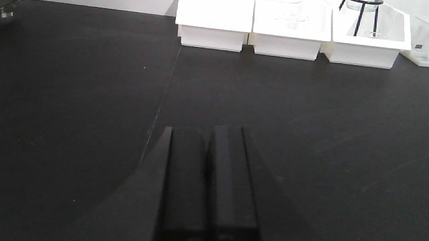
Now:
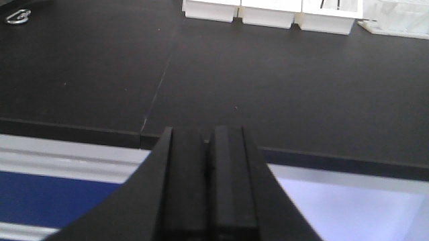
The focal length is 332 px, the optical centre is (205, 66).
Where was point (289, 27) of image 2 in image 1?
[313, 58]
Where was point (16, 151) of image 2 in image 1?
out of view
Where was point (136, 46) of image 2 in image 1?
[108, 101]
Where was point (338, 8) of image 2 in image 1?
[375, 34]
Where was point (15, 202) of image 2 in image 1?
out of view
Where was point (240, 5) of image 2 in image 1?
[251, 31]
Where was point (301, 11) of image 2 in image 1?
[330, 40]
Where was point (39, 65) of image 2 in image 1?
out of view
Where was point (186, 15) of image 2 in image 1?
[183, 43]
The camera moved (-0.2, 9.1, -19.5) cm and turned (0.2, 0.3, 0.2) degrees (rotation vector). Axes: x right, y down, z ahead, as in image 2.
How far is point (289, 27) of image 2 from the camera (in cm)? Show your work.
Match in image 1: (313, 58)
Lens distortion: small
Without the rotation = (313, 58) rotated by (-0.2, -0.3, -0.2) degrees = (311, 59)
Parallax in y = 59 - 27 = 32 px
Pixels from centre = 59 - 66 = -7 px
Depth = (focal length · move down - pixels from centre · move ahead) / parallax = (332 · 9.1 - (-7) · (-19.5)) / 32 = (3021.2 - 136.5) / 32 = 2884.7 / 32 = 90.1 cm
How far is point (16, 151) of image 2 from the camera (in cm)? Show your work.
Match in image 1: out of view, so can't triangulate
Depth by eye ≈ 45.5 cm
